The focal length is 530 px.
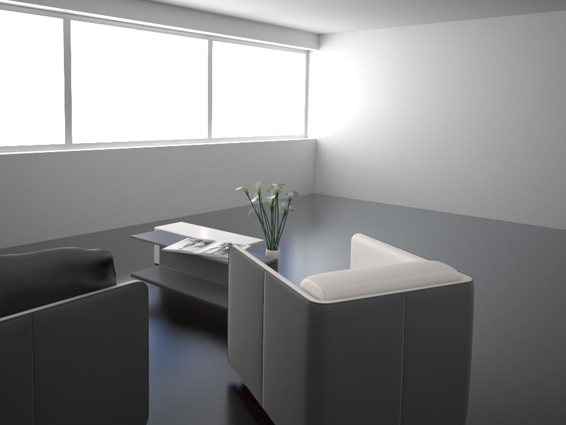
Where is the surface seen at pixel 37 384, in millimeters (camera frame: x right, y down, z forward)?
(-804, 559, 1809)

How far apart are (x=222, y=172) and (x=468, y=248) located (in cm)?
319

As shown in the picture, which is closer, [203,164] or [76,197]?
[76,197]

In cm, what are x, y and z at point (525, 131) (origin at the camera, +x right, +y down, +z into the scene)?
(290, -97, 631)

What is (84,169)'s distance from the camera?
5.43 m

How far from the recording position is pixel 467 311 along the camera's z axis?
2162mm

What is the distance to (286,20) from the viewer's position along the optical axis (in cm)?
678

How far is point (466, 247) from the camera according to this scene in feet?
17.4

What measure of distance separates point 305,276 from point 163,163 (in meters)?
2.67

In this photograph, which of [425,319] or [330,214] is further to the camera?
[330,214]

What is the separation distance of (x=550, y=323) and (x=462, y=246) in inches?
75.8

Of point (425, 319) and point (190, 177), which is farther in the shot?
point (190, 177)

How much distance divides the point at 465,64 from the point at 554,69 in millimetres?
1054

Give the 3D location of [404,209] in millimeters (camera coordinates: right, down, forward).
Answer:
(1660, -51, 7293)

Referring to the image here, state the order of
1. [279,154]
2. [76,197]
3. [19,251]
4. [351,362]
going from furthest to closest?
[279,154] > [76,197] > [19,251] > [351,362]

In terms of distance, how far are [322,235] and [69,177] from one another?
2668mm

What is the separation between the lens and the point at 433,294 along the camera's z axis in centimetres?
208

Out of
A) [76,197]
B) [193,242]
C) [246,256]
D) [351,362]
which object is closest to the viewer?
[351,362]

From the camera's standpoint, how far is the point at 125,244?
517 cm

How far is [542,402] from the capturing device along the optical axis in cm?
258

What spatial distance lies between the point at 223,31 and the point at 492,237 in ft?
13.2

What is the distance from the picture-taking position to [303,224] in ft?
20.3

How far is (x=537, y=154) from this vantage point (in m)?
6.27
